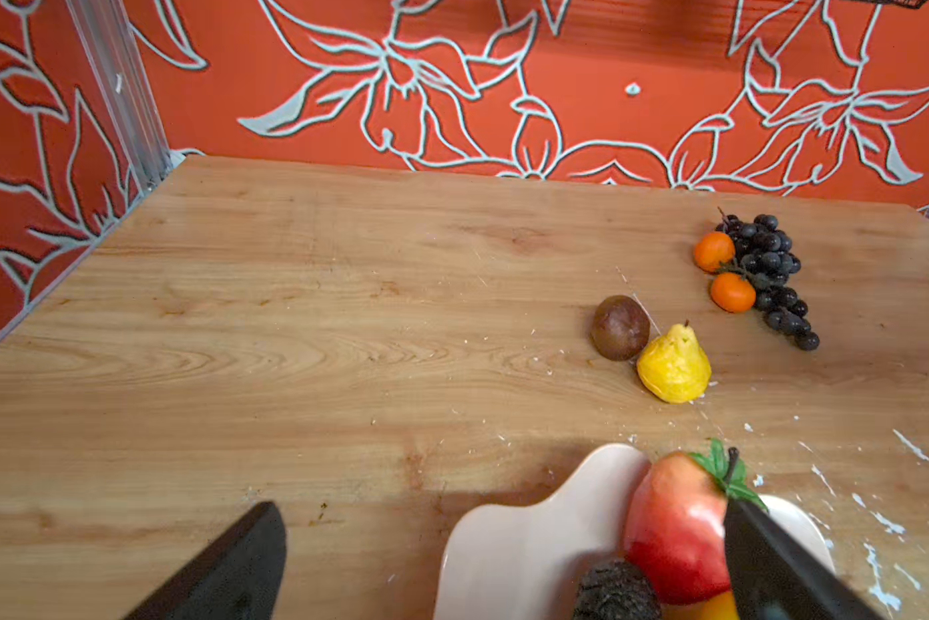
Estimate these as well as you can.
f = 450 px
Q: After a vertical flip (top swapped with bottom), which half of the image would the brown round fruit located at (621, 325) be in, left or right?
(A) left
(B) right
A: B
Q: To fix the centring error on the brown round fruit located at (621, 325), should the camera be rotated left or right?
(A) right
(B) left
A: A
